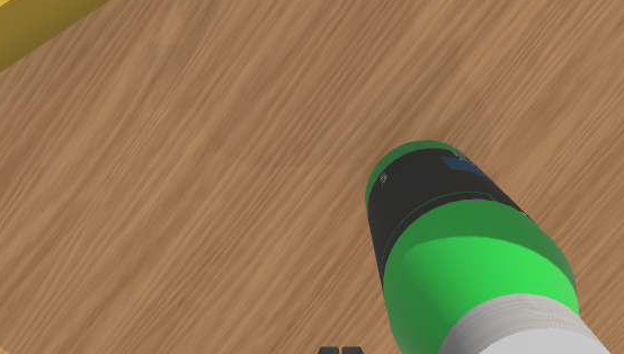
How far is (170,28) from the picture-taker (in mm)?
213

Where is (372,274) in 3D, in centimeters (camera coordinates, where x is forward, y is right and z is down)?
(23.3, 2.3, 3.7)

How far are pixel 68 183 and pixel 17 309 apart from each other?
5.5cm

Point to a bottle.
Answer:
(487,306)

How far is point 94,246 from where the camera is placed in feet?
0.764

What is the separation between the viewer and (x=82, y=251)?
0.766 ft

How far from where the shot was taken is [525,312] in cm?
10.4

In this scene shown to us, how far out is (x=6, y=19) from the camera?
165 millimetres

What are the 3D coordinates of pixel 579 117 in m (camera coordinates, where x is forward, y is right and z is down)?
(0.217, 0.095, -0.021)

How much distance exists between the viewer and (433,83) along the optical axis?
0.706 feet

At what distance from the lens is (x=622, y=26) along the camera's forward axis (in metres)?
0.209

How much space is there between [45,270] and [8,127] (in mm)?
54

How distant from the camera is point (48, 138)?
223 millimetres
